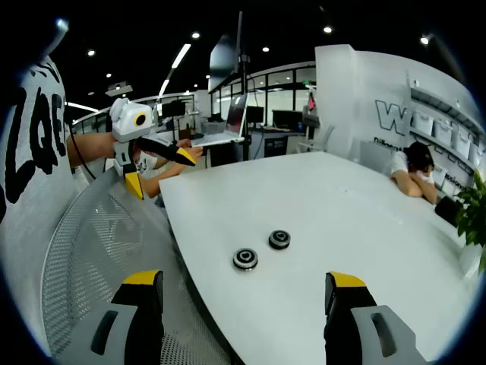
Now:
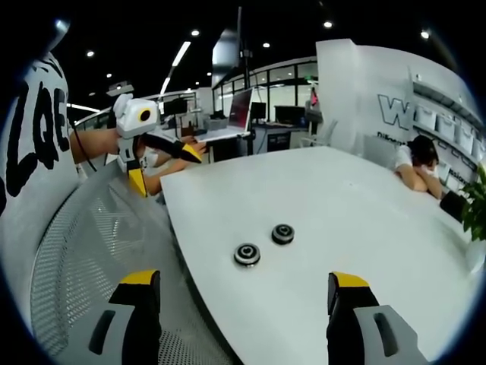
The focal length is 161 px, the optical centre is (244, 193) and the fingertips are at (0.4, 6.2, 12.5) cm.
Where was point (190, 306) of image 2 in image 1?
[190, 308]
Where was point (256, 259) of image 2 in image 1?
[254, 264]
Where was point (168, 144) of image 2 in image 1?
[163, 148]
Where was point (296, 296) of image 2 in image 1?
[293, 299]
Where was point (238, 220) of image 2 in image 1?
[236, 225]
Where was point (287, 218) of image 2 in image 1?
[283, 223]
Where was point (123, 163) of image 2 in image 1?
[119, 166]
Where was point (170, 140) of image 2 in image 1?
[165, 144]
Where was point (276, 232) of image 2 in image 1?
[273, 237]
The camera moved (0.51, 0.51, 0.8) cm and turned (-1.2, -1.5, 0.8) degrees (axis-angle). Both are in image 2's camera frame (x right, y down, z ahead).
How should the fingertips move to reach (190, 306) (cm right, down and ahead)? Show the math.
In image 1: (190, 308)
Lens distortion: too large to triangulate
Depth by eye ≈ 18.0 cm
Right of the camera ≈ -7.8 cm
Down from the camera ≈ 16.3 cm
Offset = (right, down, depth) - fingertips = (-7.8, 16.3, 18.0) - (0.4, 6.2, 12.5) = (-8.2, 10.1, 5.5) cm
Between the fingers? no
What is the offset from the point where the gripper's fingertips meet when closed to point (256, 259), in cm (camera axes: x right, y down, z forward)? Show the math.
In image 1: (254, 264)
Lens distortion: small
Corrected for the turn = (254, 264) rotated by (1.2, 1.5, -0.8) degrees = (259, 260)
Parallax in x = 259 - 256 = 3 px, too small to triangulate
Depth by eye ≈ 24.0 cm
Right of the camera ≈ 1.9 cm
Down from the camera ≈ 10.5 cm
Offset = (right, down, depth) - fingertips = (1.9, 10.5, 24.0) - (0.4, 6.2, 12.5) = (1.5, 4.3, 11.5) cm
Between the fingers? no
